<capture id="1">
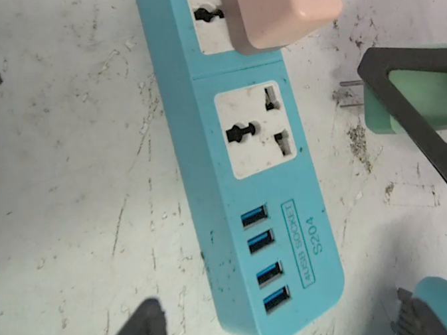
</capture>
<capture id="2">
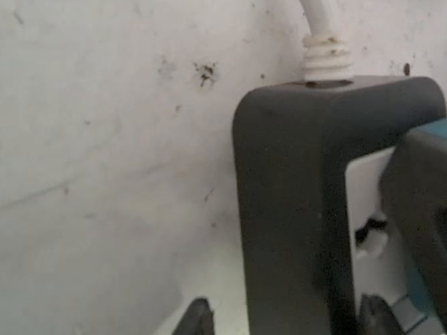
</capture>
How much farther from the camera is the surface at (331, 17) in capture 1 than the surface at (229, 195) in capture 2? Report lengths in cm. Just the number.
4.2

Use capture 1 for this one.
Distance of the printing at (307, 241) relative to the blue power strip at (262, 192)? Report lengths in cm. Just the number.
2.9

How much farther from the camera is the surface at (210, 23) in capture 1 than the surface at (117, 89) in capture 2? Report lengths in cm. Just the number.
8.7

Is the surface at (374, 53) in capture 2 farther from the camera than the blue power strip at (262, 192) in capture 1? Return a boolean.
False

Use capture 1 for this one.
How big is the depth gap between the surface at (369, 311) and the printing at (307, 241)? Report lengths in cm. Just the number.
5.4

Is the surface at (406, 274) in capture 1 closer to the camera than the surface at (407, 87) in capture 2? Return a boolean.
False

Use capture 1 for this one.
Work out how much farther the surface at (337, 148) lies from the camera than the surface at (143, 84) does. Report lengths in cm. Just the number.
5.1

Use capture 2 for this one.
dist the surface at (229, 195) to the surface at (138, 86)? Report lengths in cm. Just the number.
3.5

